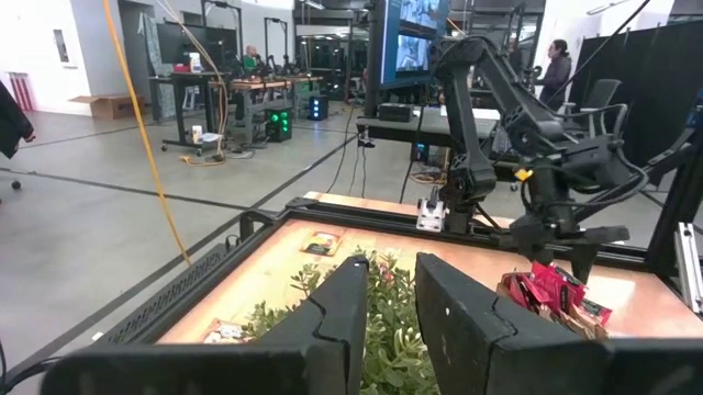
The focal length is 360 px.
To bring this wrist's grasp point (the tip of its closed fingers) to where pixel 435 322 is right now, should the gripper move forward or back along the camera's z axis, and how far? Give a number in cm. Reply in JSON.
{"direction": "back", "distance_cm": 2.5}

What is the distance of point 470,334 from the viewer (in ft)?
0.214

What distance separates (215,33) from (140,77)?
60.13 inches

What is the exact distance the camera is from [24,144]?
4.416 meters

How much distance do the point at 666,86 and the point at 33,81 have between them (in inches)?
325.73

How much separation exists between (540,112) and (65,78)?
711.3 centimetres

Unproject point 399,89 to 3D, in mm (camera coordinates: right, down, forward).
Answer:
(169, -421, 1340)

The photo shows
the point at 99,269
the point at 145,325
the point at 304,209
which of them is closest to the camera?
the point at 145,325

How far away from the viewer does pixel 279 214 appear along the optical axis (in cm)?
77.8

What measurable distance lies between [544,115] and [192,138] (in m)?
4.683

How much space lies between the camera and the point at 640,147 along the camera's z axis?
3.595 meters

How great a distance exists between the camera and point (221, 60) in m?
4.575

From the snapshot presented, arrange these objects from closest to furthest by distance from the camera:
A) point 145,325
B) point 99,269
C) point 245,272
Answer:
1. point 145,325
2. point 245,272
3. point 99,269

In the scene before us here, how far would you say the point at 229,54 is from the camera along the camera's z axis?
4.684 m

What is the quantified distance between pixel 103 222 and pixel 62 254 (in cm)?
47.2

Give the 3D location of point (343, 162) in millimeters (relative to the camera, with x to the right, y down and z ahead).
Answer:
(-128, -441, 4130)

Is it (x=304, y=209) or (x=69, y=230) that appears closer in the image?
(x=304, y=209)

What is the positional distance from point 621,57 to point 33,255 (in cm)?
549.4

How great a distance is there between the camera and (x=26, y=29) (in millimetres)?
5241

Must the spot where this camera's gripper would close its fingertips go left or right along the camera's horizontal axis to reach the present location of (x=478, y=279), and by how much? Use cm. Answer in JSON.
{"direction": "right", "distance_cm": 20.1}

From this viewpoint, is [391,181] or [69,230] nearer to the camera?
[69,230]

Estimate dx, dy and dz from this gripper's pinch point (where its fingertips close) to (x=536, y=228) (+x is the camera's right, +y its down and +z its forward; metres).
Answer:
(0.254, 0.021, 0.403)

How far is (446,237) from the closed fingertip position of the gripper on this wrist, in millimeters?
640

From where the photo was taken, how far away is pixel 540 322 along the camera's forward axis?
0.062 metres

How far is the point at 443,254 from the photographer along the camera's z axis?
0.680 metres

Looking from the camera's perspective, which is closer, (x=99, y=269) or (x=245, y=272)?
(x=245, y=272)

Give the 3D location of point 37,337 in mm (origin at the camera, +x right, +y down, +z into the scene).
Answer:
(-1399, 604, 1557)
